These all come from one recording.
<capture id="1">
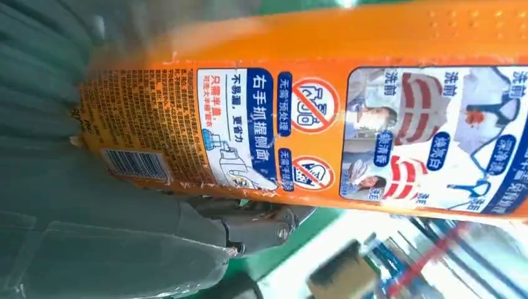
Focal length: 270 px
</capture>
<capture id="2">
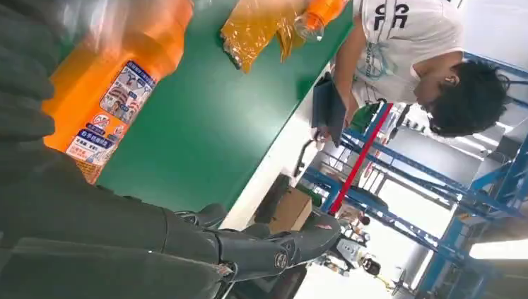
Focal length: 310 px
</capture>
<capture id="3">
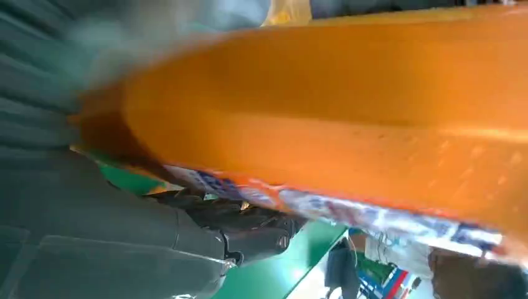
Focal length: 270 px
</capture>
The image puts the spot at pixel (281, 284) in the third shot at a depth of 63 centimetres.
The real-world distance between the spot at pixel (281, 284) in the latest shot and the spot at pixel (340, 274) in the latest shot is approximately 34 centimetres.
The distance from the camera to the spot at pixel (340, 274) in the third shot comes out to 88 centimetres.
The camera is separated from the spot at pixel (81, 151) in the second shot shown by 28 centimetres.
